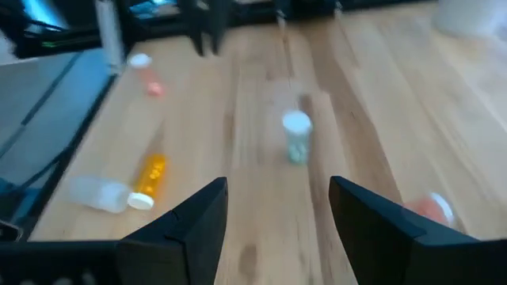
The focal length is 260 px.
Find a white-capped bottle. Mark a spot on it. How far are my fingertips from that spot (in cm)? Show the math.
Where the fingertips would meet: pixel (283, 187), depth ≈ 10.9 cm
White-capped bottle: pixel (295, 136), depth ≈ 25.8 cm
Forward = object depth - fingertip depth = 25.8 - 10.9 = 14.9 cm
Right of the fingertips ≈ 2.7 cm
Down from the fingertips ≈ -2.6 cm
Distance = sqrt(forward^2 + right^2 + down^2) = sqrt(14.9^2 + 2.7^2 + (-2.6)^2) = 15.4 cm
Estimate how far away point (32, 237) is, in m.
0.28
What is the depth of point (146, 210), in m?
0.28
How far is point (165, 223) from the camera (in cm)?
6.5
